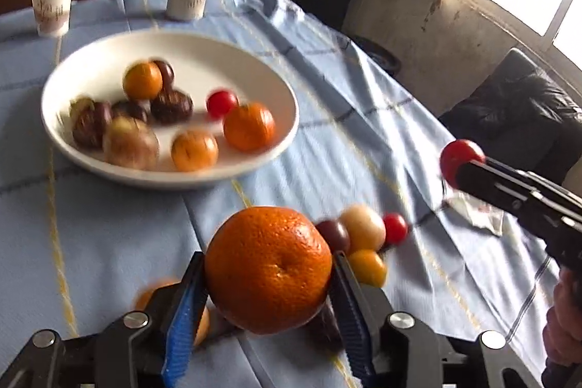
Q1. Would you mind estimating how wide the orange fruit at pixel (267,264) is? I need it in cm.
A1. 4.4

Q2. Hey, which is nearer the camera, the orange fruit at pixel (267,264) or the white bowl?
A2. orange fruit

